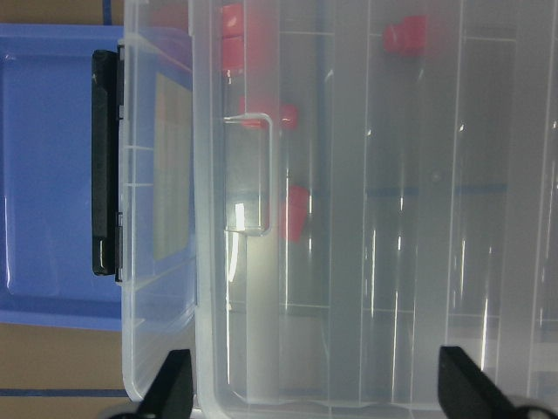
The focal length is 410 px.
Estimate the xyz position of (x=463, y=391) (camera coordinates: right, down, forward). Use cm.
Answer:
(5.8, 6.0, 13.4)

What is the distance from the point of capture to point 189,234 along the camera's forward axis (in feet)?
1.325

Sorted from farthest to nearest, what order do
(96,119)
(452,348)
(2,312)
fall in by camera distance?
(2,312), (96,119), (452,348)

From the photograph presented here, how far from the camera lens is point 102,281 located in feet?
1.599

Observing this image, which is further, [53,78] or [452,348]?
[53,78]

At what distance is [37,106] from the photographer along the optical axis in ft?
1.560

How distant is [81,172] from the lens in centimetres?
47.9

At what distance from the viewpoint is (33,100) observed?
1.558 ft

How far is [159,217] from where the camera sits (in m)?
0.343

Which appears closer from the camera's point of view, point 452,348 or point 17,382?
point 452,348

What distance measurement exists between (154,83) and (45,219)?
27.1 cm

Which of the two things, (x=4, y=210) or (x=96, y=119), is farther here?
(x=4, y=210)

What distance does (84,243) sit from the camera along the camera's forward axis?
1.593 ft

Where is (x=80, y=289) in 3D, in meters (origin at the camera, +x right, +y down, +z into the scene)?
(-0.248, 0.098, 0.491)

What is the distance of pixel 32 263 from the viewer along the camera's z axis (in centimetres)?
49.1

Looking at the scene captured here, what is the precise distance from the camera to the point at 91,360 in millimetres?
495

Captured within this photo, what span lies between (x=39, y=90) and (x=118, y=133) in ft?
0.769

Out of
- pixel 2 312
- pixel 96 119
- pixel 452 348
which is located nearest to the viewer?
pixel 452 348

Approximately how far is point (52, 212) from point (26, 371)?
0.663ft

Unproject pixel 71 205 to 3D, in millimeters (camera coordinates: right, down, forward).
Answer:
(-254, -3, 483)

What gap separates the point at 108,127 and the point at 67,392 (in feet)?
1.210

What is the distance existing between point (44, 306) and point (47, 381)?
0.101 m

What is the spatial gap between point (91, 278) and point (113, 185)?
0.220 m
